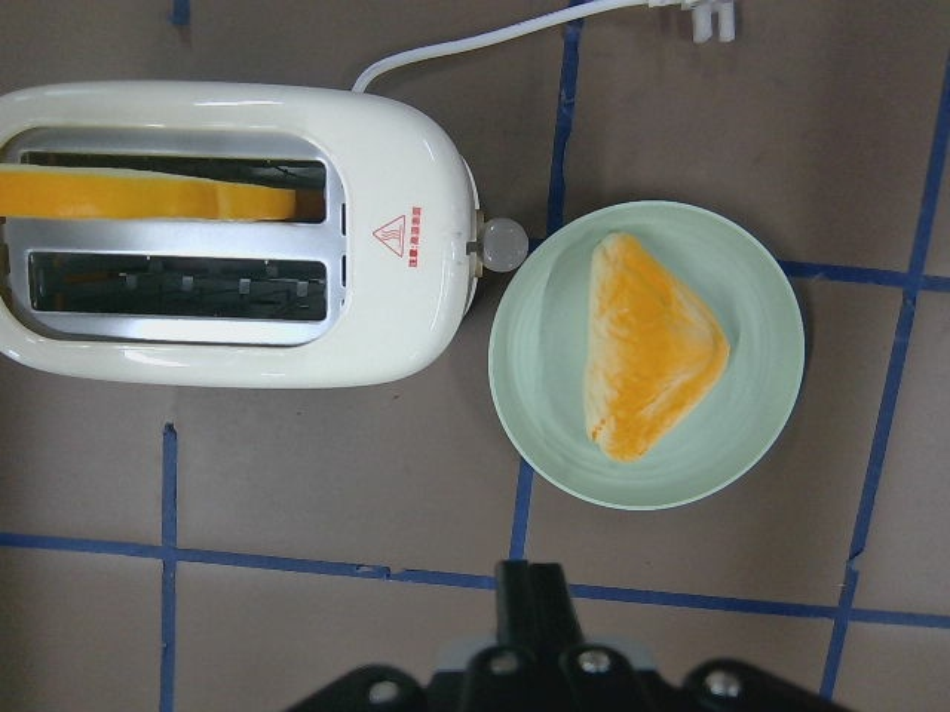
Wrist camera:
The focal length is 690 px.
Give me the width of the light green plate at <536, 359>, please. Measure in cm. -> Around 19.8 centimetres
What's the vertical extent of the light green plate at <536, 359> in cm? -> Around 2.0 centimetres
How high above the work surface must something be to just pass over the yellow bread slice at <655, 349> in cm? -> Around 4.8 centimetres
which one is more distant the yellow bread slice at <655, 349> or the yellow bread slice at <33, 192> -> The yellow bread slice at <655, 349>
